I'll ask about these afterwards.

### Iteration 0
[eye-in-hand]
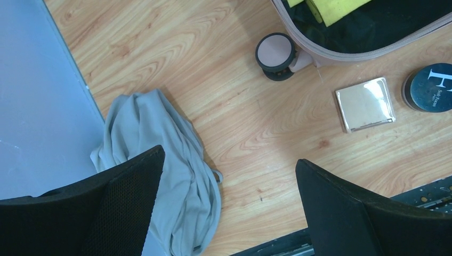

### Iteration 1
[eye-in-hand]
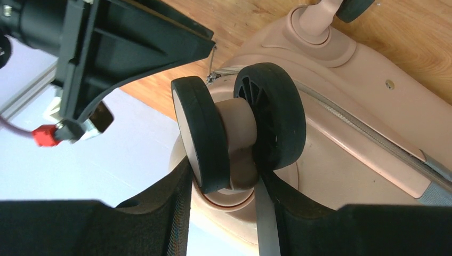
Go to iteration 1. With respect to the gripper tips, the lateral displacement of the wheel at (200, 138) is 0.01 m to the left.
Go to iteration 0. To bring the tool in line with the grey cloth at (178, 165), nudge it left.
